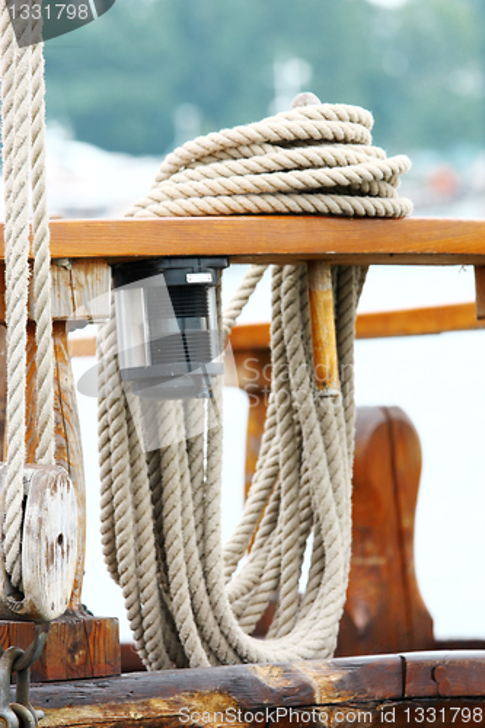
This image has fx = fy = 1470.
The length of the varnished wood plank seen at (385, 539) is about 0.4 meters.
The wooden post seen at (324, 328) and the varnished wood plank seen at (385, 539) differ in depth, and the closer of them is the wooden post.
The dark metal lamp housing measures 0.1 meters across.
